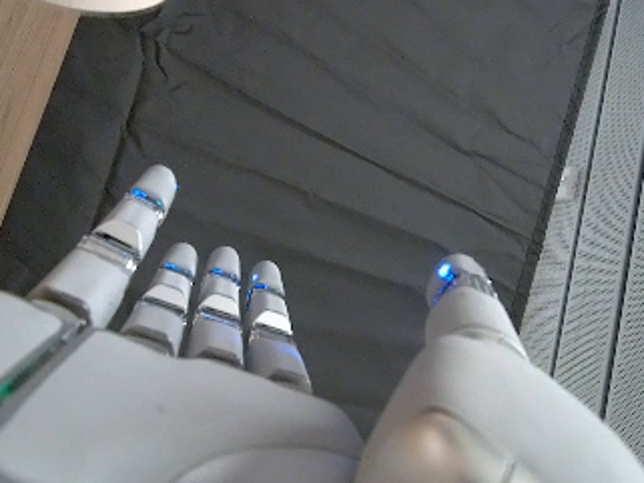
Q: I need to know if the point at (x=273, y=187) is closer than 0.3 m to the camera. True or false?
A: false
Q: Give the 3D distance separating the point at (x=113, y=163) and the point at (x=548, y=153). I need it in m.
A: It comes to 0.802 m.
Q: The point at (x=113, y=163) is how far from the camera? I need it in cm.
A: Estimated at 56.0 cm.
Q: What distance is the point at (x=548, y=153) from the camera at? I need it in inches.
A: It's 35.9 in away.
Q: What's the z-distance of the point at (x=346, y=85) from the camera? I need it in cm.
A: It's roughly 73.4 cm from the lens.
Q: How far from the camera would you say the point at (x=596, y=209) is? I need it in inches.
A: Around 64.1 in.
